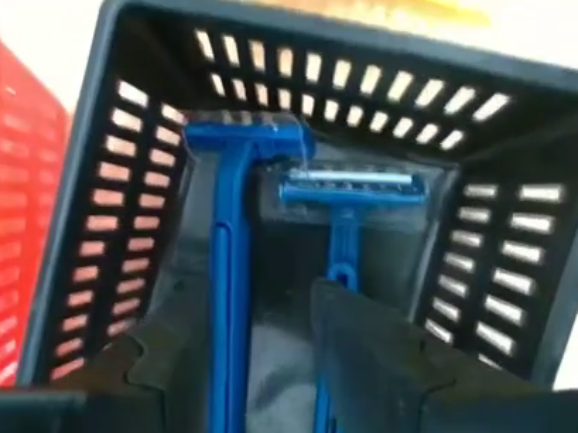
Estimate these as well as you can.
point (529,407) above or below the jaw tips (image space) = below
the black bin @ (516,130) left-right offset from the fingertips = 6 cm right
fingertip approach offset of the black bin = 1 cm
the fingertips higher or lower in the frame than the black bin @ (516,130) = lower
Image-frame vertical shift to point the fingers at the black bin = up
